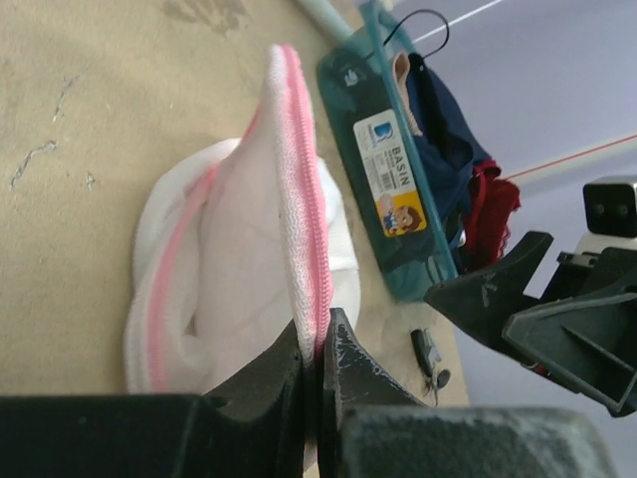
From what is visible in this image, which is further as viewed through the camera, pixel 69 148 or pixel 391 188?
pixel 391 188

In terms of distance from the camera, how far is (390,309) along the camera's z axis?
1.559 feet

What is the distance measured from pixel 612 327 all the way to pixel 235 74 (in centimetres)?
30.3

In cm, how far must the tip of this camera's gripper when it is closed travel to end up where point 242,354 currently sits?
4.2

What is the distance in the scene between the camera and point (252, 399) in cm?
7.7

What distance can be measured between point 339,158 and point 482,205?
0.600 feet

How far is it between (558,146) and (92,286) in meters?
0.74

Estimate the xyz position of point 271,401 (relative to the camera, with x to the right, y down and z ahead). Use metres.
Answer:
(-0.008, 0.028, 0.074)

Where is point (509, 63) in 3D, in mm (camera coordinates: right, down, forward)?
(351, -323, 765)

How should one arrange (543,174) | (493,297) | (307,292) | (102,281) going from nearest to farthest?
(307,292) → (102,281) → (493,297) → (543,174)

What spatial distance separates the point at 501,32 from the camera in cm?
78.3

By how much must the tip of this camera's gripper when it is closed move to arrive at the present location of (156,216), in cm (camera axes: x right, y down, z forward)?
(-8.0, -3.7, 6.5)

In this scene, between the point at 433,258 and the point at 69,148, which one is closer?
the point at 69,148

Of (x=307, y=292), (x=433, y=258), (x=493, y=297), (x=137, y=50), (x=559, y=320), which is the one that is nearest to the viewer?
(x=307, y=292)

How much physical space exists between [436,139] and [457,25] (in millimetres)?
501

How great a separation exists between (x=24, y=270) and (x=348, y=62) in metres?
0.37

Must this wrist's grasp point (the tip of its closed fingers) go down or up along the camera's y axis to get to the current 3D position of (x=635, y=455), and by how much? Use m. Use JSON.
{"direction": "down", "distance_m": 0.284}

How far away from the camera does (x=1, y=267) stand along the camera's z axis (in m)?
0.15

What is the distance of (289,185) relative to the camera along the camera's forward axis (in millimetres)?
109

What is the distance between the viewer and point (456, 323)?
0.983 feet

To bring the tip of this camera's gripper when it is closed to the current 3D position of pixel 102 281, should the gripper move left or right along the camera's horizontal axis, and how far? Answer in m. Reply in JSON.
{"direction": "left", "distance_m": 0.093}

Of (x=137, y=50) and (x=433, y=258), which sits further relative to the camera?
(x=433, y=258)

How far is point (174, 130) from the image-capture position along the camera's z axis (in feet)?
0.82

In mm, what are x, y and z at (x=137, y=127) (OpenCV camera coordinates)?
(-94, -58, 228)

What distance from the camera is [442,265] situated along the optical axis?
423 mm

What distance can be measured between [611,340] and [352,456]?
0.26 m

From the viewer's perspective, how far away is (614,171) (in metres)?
0.65
